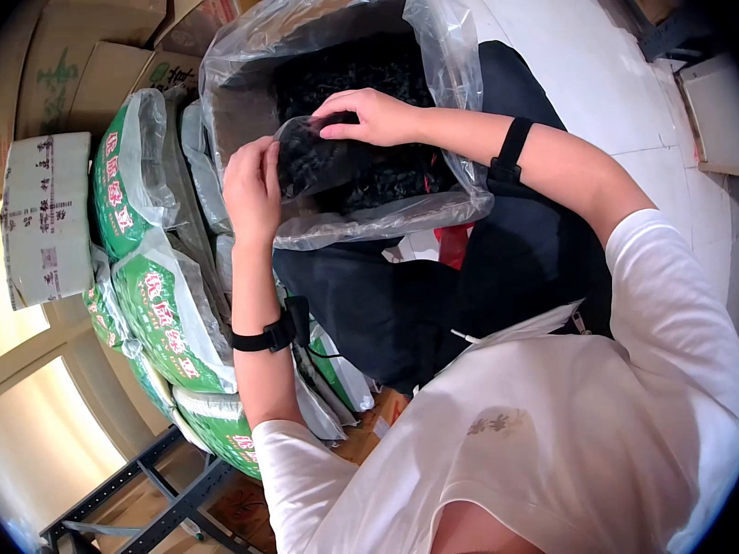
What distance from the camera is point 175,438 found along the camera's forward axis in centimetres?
106.0

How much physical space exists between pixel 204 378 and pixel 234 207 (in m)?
0.429

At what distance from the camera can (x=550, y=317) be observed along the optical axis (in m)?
0.315

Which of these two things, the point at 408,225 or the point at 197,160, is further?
the point at 197,160

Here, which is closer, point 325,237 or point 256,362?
point 256,362

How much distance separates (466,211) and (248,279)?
0.921 feet

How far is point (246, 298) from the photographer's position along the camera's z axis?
31.5 cm

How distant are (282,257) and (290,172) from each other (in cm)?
23.4

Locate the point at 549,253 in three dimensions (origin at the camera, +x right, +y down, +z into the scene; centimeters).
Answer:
(23.7, -3.1, 31.8)

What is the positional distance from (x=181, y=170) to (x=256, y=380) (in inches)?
21.06

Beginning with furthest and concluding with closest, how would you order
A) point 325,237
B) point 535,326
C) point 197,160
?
1. point 197,160
2. point 325,237
3. point 535,326

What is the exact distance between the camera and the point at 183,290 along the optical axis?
1.555ft

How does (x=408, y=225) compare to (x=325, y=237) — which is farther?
(x=325, y=237)

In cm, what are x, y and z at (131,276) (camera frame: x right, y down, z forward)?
(-57.8, 0.1, 51.2)

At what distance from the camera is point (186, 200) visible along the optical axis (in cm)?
53.4

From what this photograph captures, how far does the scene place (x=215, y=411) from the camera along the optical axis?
560 millimetres

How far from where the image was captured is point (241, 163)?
269 mm

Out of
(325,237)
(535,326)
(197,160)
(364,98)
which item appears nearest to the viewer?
(364,98)

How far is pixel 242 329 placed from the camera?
0.321 metres

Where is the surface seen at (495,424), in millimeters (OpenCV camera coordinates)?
(119, 137, 220)

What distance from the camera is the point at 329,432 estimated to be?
2.539 ft

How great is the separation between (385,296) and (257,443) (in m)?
0.308

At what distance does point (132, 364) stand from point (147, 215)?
83.1cm
